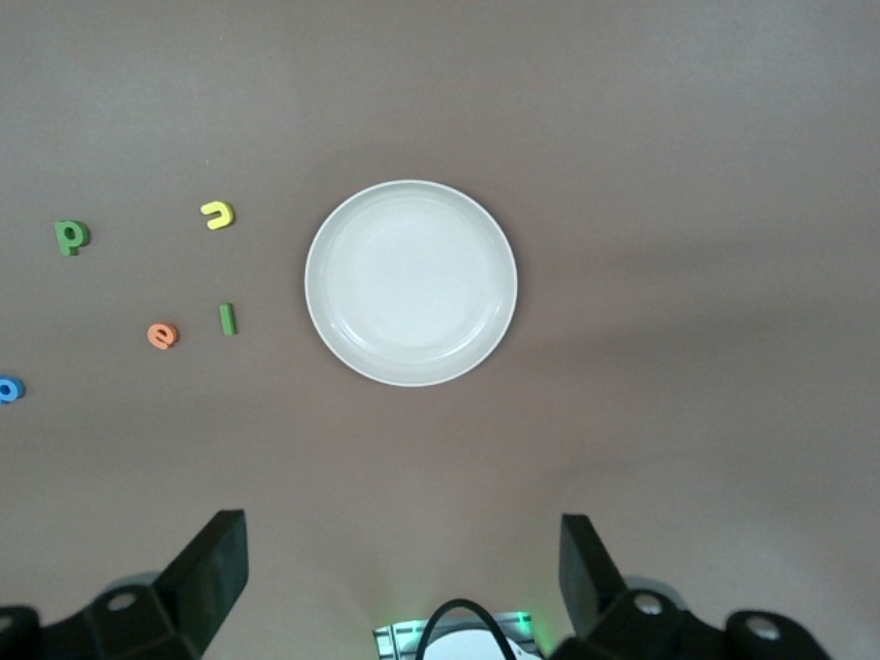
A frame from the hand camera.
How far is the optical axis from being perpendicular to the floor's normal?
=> 72 deg
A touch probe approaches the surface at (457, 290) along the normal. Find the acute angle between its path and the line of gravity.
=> 2 deg
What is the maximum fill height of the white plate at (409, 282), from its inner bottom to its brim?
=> 0.02 meters
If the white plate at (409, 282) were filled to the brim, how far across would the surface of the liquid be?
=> 0.19 meters
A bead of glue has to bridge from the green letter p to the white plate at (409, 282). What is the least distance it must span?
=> 0.21 meters
